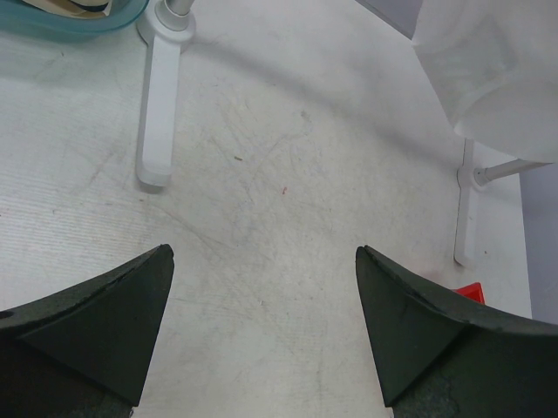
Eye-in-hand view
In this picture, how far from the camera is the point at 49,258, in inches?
Around 11.5 inches.
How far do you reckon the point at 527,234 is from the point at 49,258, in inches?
approx 38.1 inches
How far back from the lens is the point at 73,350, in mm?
77 millimetres.
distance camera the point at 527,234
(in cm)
About 82.6 centimetres from the camera.
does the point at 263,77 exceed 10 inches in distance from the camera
Yes
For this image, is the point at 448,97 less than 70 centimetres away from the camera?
Yes
